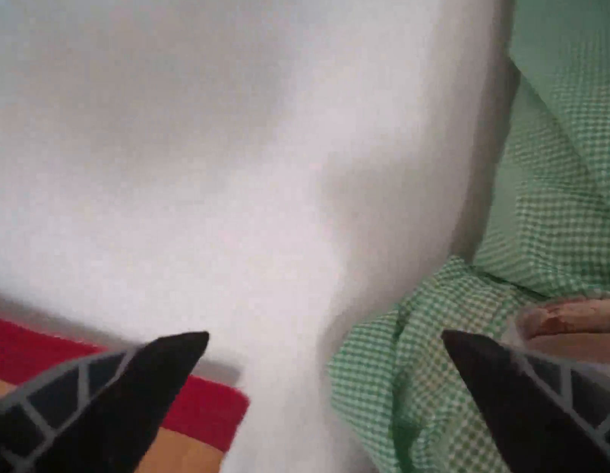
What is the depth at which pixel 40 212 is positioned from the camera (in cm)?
22.7

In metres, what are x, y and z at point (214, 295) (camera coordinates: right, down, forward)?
(-0.068, 0.044, 0.273)

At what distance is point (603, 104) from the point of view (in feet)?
0.77

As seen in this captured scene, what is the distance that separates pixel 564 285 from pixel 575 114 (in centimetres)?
13.7

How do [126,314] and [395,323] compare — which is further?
[395,323]

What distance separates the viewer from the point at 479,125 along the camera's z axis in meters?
0.39

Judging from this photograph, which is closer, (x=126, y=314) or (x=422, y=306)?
(x=126, y=314)

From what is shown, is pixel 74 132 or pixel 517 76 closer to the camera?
pixel 74 132

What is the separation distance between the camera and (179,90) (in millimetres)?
264

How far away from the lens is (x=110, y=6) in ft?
0.80

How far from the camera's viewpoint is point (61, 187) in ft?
0.76

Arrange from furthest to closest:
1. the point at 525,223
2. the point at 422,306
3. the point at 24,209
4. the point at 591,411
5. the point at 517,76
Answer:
the point at 517,76, the point at 422,306, the point at 525,223, the point at 24,209, the point at 591,411

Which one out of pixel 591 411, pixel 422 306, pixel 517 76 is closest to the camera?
pixel 591 411

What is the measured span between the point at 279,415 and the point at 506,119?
0.40 meters

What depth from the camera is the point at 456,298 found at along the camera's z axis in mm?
277

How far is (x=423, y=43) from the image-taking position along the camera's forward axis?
0.36 m

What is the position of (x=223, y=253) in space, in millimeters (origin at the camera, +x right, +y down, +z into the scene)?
(-61, 13, 277)

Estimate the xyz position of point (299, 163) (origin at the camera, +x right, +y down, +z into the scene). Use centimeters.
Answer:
(-0.5, -6.0, 30.2)

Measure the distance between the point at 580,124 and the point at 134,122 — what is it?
324mm

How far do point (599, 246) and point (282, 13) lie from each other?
294 millimetres

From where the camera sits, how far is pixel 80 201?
0.24 metres

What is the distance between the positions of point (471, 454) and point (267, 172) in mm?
237

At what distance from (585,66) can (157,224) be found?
355 mm
